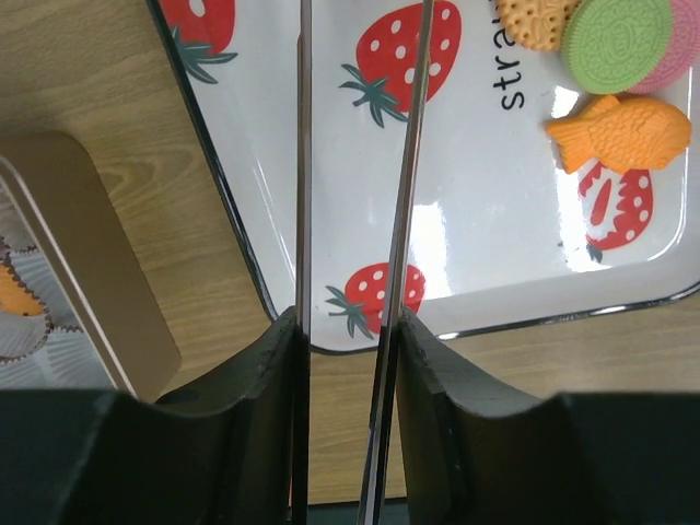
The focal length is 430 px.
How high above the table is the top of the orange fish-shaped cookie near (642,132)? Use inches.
0.9 in
